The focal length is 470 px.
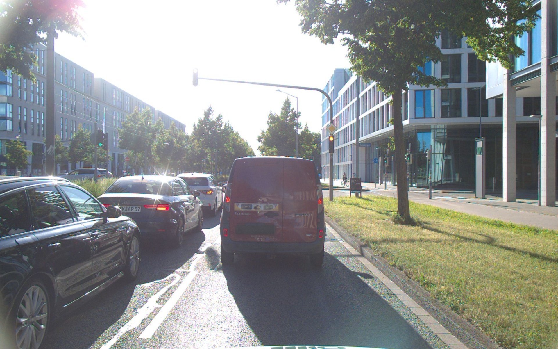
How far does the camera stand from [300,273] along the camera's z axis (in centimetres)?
733

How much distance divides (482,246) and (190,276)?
5817 mm

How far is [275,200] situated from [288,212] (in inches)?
11.0

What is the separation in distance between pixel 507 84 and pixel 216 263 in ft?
87.6

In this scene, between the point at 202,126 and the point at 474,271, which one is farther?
the point at 202,126

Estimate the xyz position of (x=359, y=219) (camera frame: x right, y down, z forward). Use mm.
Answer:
(2248, 1359, 13908)

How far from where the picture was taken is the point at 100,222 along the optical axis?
5493mm

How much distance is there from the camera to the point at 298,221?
7443mm

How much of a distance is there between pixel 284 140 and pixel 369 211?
49667mm

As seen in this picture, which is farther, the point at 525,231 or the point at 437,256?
the point at 525,231

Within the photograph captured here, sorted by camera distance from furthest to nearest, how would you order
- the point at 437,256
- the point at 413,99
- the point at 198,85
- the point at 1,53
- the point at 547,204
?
the point at 413,99 > the point at 547,204 > the point at 198,85 > the point at 1,53 > the point at 437,256

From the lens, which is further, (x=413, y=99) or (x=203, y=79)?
(x=413, y=99)

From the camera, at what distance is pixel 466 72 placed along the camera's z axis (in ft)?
159

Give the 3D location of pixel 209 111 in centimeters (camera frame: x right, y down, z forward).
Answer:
(-1082, -838, 6891)

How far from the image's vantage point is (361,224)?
12.6m

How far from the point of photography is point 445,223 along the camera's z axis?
14.1 meters

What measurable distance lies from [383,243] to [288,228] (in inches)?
114

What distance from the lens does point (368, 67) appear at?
14.2 metres

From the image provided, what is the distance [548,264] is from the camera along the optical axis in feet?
25.3

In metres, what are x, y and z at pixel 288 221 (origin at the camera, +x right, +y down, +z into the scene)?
(0.08, 0.75, 7.43)

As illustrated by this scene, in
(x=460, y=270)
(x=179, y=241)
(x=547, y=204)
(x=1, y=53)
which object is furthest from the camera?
(x=547, y=204)

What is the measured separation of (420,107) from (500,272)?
149 feet

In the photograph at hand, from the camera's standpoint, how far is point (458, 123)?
4882 cm
